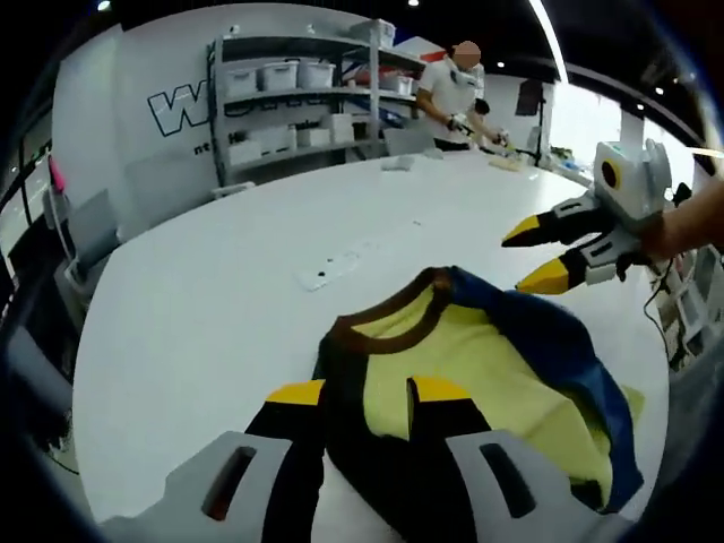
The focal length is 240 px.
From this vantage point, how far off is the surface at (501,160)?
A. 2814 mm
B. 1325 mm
B
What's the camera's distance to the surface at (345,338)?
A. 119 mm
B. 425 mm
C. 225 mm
C
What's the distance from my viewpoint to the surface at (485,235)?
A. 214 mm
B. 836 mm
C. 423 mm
C
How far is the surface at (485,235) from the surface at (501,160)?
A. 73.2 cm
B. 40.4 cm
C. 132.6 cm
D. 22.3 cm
C
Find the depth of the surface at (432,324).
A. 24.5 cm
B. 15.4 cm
A
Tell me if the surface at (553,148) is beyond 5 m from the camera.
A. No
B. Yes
A
